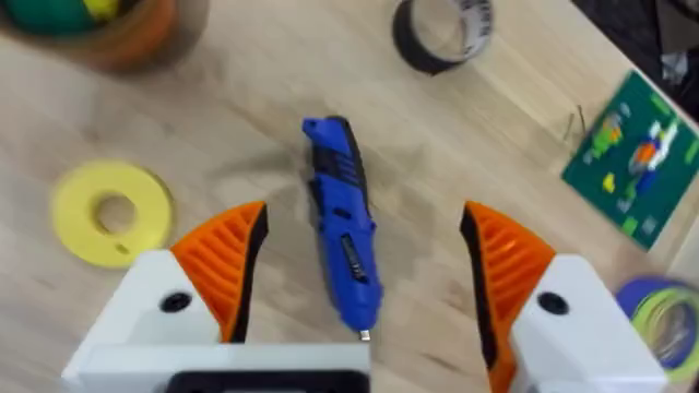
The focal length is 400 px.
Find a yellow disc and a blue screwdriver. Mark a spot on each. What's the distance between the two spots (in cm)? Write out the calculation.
Yellow disc: pixel (105, 179), depth ≈ 33.5 cm
Blue screwdriver: pixel (339, 183), depth ≈ 36.1 cm
Offset across the image ≈ 19.5 cm
Depth offset = 36.1 − 33.5 = 2.6 cm
Straight-line distance = √(offset across the image² + depth offset²) = √(19.5² + 2.6²) = 19.7 cm
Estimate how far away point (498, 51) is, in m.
0.432
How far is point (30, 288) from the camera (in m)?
0.343
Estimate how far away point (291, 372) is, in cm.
9.2
